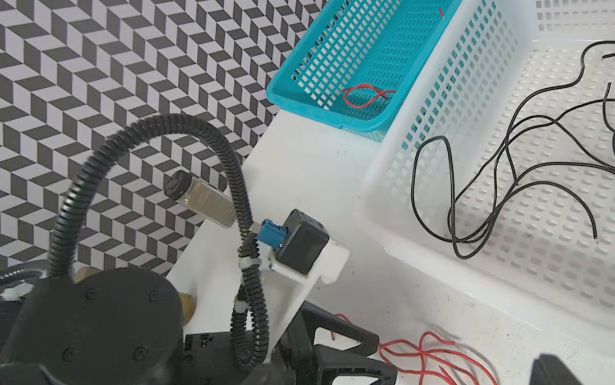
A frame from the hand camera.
Which has more distance from the camera: the surface at <318, 159> or the surface at <474, 378>?
Between the surface at <474, 378> and the surface at <318, 159>, the more distant from the lens is the surface at <318, 159>.
What distance is the surface at <535, 377> from the camera at?
Along the camera's viewing axis, the surface at <535, 377> is 8.1 cm out.
Estimate the camera's range to the surface at <66, 136>.
The distance between the camera and the surface at <66, 136> comes out to 64.8 cm.
How much farther away does the surface at <364, 65> sit than the surface at <399, 384>?
Depth-wise, the surface at <364, 65> exceeds the surface at <399, 384> by 26.9 cm.
